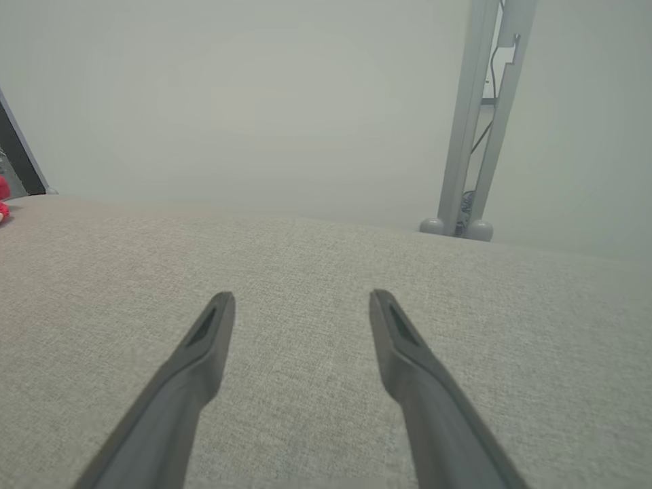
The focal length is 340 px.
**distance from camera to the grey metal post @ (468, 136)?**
53.1 cm.

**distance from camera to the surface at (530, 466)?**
13.0 cm.

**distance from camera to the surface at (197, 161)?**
68.6 cm.

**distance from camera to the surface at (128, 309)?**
21.5 cm.

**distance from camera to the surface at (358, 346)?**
18.4 cm.

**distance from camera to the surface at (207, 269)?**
25.6 cm.

